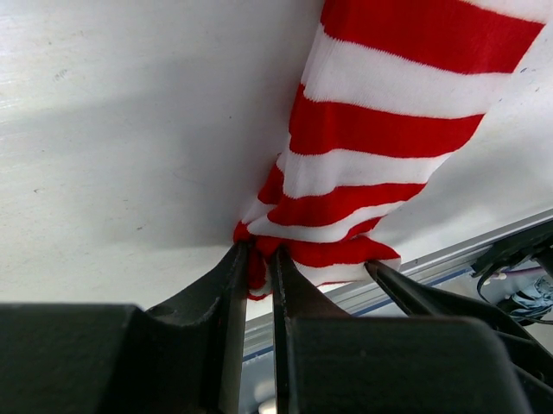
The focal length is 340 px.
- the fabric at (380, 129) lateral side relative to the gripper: Right
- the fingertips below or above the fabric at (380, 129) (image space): Below
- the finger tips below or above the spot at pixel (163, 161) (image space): Below
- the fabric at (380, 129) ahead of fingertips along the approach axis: 0.9 centimeters
